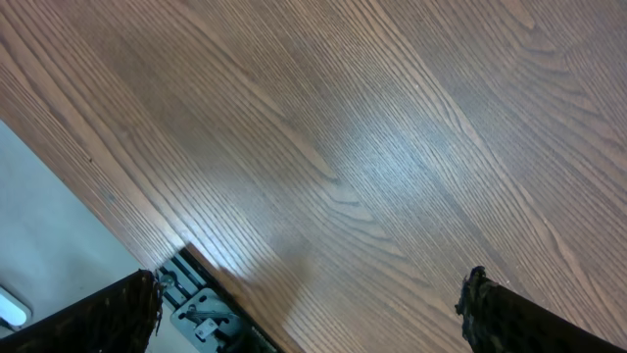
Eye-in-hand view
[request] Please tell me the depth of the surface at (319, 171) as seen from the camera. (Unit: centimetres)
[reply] 38.6 cm
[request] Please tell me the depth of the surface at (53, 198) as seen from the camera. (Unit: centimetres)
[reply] 39.8 cm
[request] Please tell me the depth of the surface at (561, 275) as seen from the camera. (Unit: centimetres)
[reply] 40.1 cm
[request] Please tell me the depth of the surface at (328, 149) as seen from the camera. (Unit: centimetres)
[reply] 38.2 cm
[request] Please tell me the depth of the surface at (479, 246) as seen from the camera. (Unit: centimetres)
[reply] 39.7 cm
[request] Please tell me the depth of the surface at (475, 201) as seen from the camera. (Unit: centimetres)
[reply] 38.9 cm
